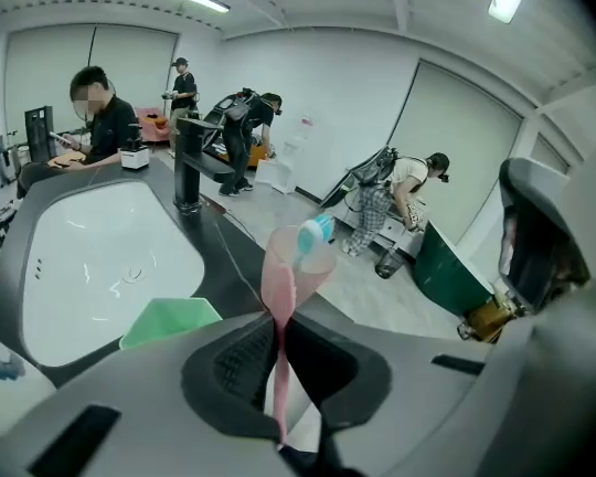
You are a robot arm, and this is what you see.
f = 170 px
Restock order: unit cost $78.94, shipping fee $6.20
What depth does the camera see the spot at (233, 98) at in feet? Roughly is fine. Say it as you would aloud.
four feet
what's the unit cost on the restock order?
The unit cost is $78.94.
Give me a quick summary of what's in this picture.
A wide-angle gripper view of a room with a sink counter in front and several people in the background, some wearing backpack-like gear.
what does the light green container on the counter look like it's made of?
It looks like plastic.
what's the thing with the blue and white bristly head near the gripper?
It's a toothbrush.
